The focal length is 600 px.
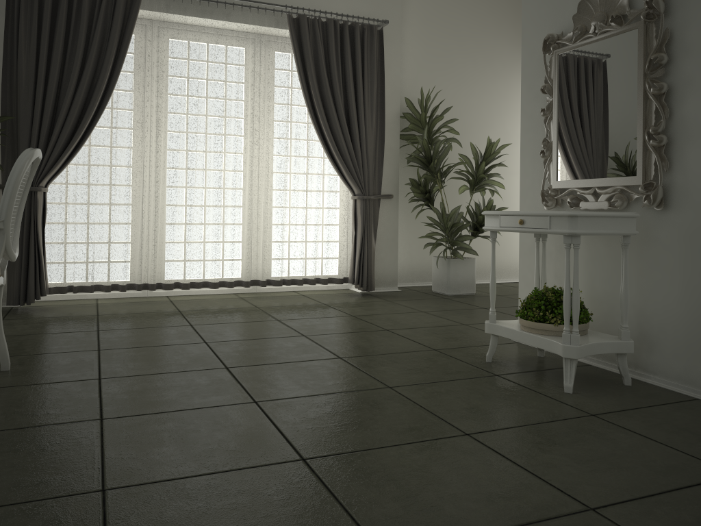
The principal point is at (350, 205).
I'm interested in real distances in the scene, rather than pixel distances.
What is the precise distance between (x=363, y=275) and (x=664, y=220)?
3.15 metres

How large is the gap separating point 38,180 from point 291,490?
376 cm

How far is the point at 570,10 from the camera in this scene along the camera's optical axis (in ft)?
11.2

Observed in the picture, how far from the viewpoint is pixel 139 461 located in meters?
1.88

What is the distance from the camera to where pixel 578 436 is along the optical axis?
84.6 inches

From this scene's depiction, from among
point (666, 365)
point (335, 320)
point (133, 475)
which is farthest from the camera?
point (335, 320)

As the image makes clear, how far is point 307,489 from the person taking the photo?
5.61 feet

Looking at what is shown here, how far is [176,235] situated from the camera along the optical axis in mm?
5238

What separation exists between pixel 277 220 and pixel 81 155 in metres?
1.74

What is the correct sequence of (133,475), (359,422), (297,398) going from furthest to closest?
(297,398)
(359,422)
(133,475)

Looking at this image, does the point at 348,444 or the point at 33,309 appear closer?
the point at 348,444

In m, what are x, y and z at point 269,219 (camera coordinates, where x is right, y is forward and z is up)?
(-0.75, 5.62, -0.13)

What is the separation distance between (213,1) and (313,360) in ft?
11.7

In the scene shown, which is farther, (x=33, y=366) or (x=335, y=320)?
(x=335, y=320)

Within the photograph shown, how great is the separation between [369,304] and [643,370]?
259 cm

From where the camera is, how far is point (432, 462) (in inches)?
74.9

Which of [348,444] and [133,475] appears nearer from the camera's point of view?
[133,475]

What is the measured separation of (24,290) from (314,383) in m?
2.96

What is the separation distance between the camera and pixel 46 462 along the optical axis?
1862 millimetres

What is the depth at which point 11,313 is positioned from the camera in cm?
449

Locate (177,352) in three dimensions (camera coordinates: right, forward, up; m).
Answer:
(-0.95, 3.33, -0.81)

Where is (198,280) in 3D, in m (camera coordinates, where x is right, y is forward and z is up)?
(-1.34, 5.30, -0.65)

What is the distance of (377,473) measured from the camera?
182 centimetres
